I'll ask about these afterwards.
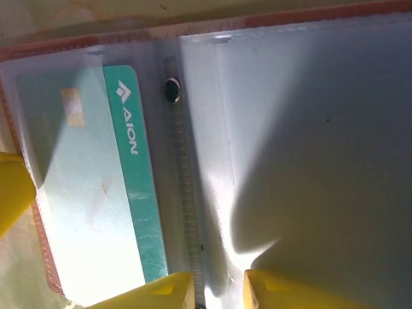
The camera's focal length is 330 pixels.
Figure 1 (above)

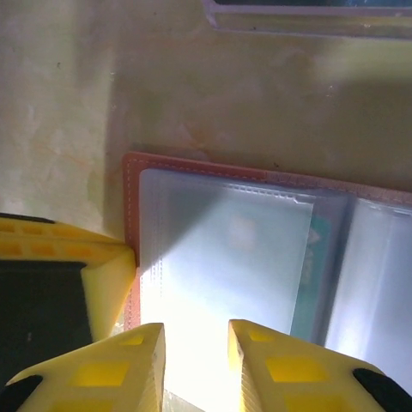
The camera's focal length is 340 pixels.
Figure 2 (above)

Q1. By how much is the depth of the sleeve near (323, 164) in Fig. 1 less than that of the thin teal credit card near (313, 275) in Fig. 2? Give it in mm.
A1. 26 mm

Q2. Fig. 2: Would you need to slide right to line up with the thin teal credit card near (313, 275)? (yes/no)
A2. Yes

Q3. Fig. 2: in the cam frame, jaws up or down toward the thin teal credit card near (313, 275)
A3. Up

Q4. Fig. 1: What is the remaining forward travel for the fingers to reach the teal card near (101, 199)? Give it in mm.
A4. 25 mm

